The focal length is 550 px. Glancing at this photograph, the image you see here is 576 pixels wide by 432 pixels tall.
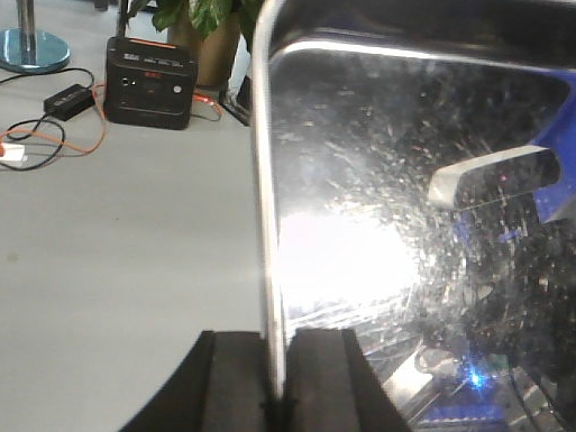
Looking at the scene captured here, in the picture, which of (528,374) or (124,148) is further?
(124,148)

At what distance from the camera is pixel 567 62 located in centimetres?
23.6

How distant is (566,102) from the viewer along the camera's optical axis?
0.793 feet

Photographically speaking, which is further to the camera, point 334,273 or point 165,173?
point 165,173

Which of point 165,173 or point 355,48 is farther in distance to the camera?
point 165,173

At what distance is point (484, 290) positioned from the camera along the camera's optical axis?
20.5cm

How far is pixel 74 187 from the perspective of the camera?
154.8 cm

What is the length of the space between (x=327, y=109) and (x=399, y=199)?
3.7cm

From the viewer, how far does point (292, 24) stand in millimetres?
188

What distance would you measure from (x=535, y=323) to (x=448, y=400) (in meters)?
0.06

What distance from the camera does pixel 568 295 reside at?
0.797 ft

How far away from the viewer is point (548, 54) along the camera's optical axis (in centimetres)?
22.9

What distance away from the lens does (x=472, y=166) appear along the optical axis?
20.1 centimetres

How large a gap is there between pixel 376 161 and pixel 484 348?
8.7 cm

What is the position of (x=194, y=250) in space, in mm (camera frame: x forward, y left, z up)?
(1431, 241, -91)

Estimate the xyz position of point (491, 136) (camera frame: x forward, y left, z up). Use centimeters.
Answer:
(20.9, -7.5, 2.9)

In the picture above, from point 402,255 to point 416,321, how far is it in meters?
0.03

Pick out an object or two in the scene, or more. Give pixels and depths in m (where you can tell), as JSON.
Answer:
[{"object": "silver tray", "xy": [404, 241], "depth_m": 0.178}, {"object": "floor", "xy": [69, 251]}]
